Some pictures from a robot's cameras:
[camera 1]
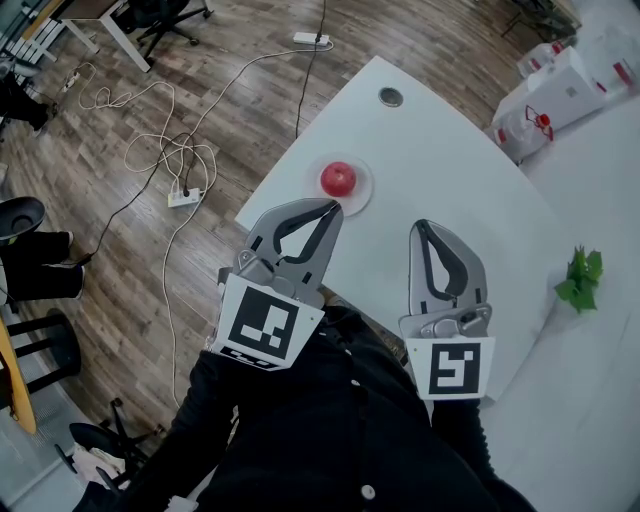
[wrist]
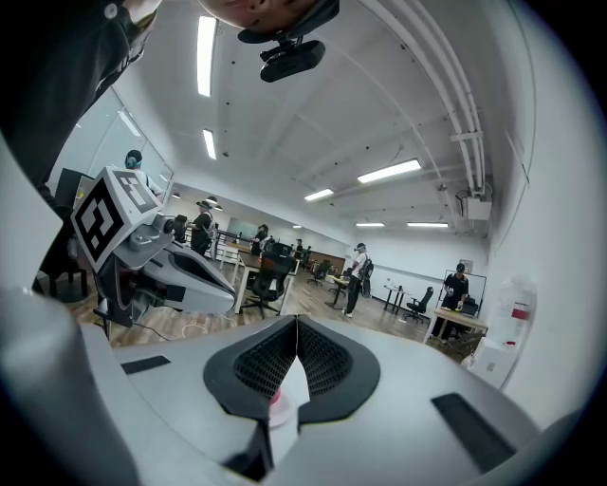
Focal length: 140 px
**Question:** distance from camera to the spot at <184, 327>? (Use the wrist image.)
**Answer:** Approximately 118 cm

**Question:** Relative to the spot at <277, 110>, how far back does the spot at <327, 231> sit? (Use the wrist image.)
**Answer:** Approximately 354 cm

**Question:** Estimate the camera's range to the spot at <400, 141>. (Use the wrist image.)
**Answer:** Approximately 218 cm

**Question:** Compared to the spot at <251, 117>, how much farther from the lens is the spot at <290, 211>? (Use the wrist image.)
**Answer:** Approximately 266 cm

